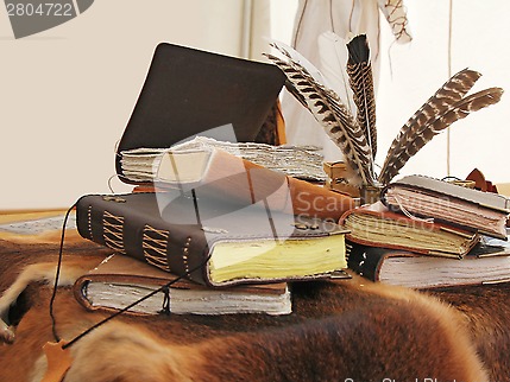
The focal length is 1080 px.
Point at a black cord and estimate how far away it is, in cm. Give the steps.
Location: (57, 273)
Edges: (56, 342), (73, 204)
Size in pixels = √((73 − 56)² + (342 − 204)²) = 139 px
Actual size ≈ 16.3 cm
Depth = focal length × actual size ÷ size in pixels = 1080 × 16.3 ÷ 139 = 126.6 cm
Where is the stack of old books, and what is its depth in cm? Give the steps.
Location: (429, 235)
Edges: (348, 234), (505, 236)
Size in pixels = √((505 − 348)² + (236 − 234)²) = 157 px
Actual size ≈ 19.2 cm
Depth = focal length × actual size ÷ size in pixels = 1080 × 19.2 ÷ 157 = 132.1 cm
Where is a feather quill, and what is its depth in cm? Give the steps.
Location: (326, 110)
Edges: (276, 43), (373, 182)
Size in pixels = √((373 − 276)² + (182 − 43)²) = 169 px
Actual size ≈ 22.9 cm
Depth = focal length × actual size ÷ size in pixels = 1080 × 22.9 ÷ 169 = 146.3 cm
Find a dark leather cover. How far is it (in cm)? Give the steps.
Location: (188, 230)
Edges: (76, 221), (342, 233)
Size in pixels = √((342 − 76)² + (233 − 221)²) = 266 px
Actual size ≈ 30.5 cm
Depth = focal length × actual size ÷ size in pixels = 1080 × 30.5 ÷ 266 = 123.8 cm
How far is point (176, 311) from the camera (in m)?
1.191
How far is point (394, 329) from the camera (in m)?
1.183
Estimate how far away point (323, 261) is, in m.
1.252
